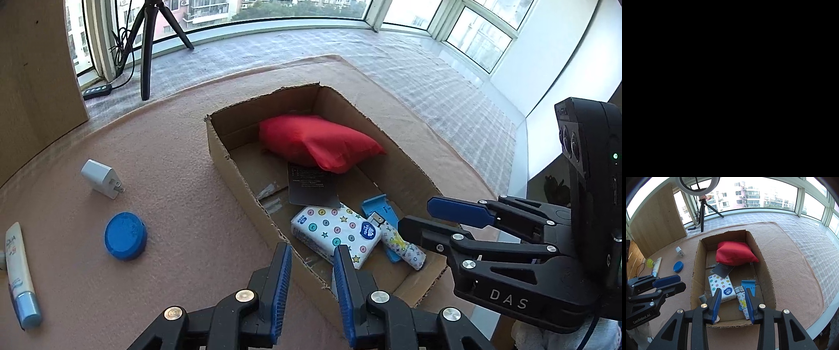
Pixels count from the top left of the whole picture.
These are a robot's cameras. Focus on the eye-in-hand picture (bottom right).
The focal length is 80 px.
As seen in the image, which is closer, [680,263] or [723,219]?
[680,263]

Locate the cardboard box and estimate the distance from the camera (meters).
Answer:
(769, 278), 0.158 meters

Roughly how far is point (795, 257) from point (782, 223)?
276 millimetres

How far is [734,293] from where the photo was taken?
178mm

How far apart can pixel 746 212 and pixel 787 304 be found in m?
0.584

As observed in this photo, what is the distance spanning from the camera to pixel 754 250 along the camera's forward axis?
0.218 metres

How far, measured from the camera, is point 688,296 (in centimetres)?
22.0

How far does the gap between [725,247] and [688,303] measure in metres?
0.198

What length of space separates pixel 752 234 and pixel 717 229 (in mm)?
181

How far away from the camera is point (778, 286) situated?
0.664 feet

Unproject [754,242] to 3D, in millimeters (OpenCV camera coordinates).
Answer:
(60, -75, 213)

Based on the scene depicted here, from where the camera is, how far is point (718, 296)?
0.099 m

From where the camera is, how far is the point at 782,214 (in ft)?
1.508

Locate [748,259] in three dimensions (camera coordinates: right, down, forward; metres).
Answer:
(0.037, -0.025, 0.194)

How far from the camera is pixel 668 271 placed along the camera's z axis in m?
0.290

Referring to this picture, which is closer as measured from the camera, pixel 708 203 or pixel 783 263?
pixel 783 263

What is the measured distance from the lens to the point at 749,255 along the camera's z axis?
19.3cm

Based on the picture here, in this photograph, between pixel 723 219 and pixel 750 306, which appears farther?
pixel 723 219
